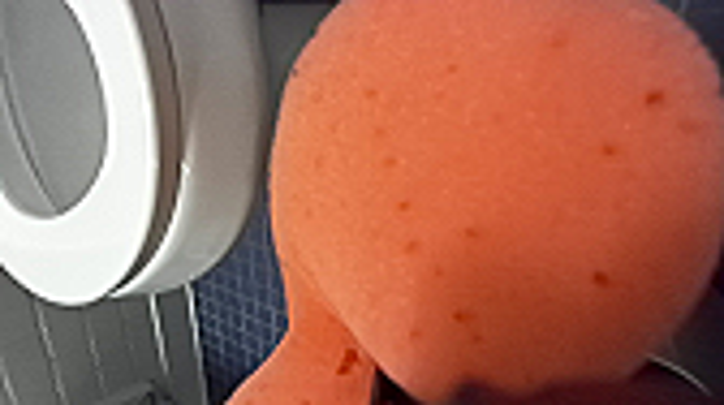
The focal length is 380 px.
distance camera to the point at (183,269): 27.0 cm
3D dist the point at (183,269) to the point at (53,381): 83.4 cm
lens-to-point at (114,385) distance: 93.4 cm
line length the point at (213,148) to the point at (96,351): 94.7 cm
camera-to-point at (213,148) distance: 19.9 cm
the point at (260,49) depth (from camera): 19.7 cm
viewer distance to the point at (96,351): 88.7 cm
